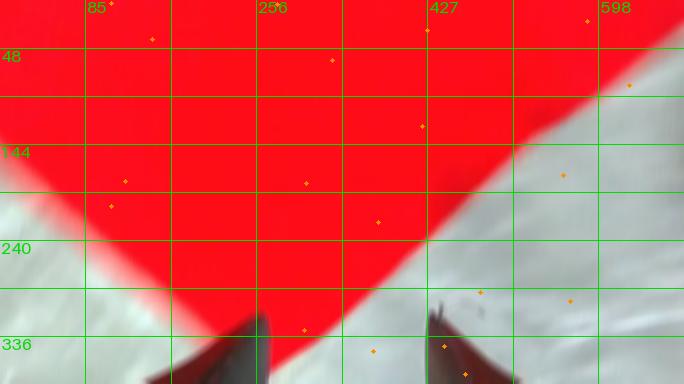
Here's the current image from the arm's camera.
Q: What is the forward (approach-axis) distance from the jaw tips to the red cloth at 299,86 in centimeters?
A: About 14.4 centimetres, forward only.
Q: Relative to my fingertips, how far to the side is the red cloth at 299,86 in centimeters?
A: Best guess: 2.6 centimetres left.
